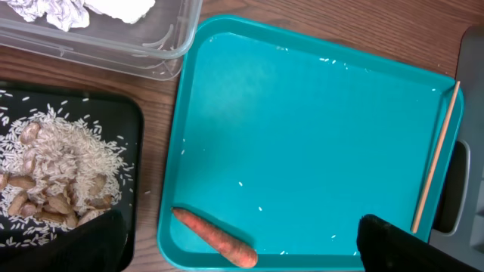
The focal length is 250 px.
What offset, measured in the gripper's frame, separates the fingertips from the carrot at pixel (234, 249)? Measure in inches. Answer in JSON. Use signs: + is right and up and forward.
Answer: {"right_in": -0.4, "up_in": -7.2, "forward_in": 5.4}
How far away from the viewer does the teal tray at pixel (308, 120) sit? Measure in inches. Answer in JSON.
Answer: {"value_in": 12.7}
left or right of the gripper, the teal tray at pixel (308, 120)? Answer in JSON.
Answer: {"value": "right"}
